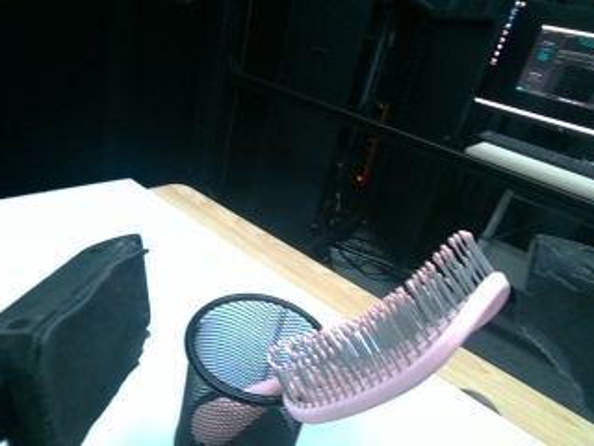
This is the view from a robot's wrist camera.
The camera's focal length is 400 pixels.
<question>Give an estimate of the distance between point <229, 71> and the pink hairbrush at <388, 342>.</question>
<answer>About 1.38 m apart.</answer>
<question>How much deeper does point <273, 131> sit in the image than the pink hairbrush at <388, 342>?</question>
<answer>1.38 m farther.</answer>
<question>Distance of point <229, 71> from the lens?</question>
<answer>Estimated at 1.39 m.</answer>
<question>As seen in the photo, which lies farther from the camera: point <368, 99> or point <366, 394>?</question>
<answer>I'd go with point <368, 99>.</answer>
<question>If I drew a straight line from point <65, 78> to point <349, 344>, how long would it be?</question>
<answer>Close to 1.25 m.</answer>
